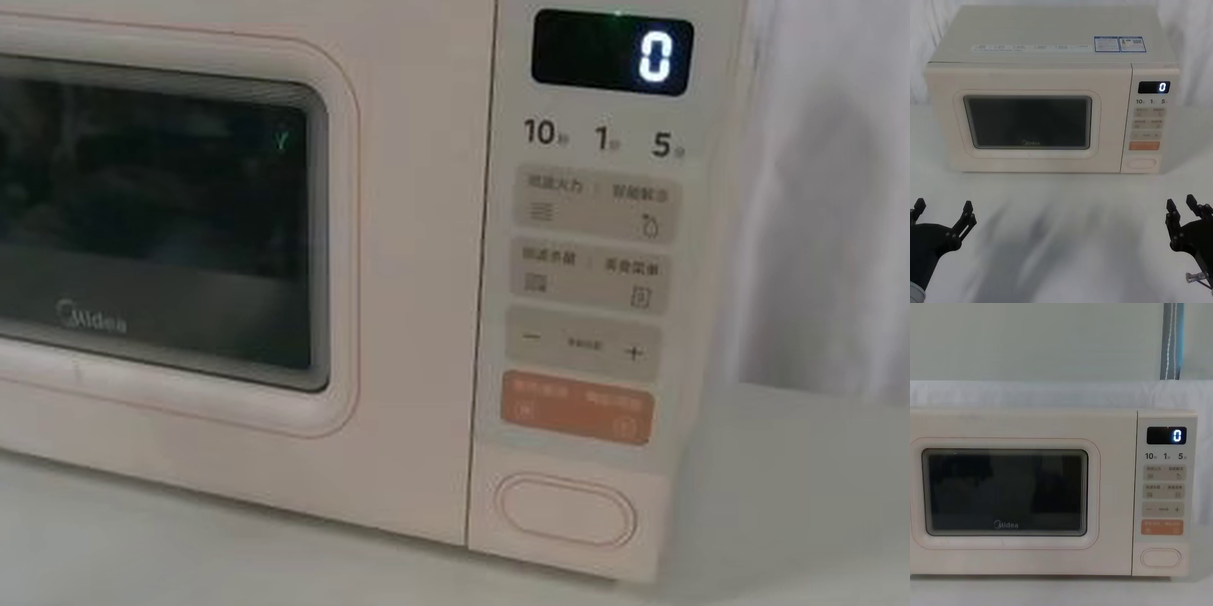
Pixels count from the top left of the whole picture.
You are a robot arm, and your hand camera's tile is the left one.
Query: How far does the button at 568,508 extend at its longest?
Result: roughly 0.057 meters
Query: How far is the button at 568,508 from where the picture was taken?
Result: roughly 0.359 meters
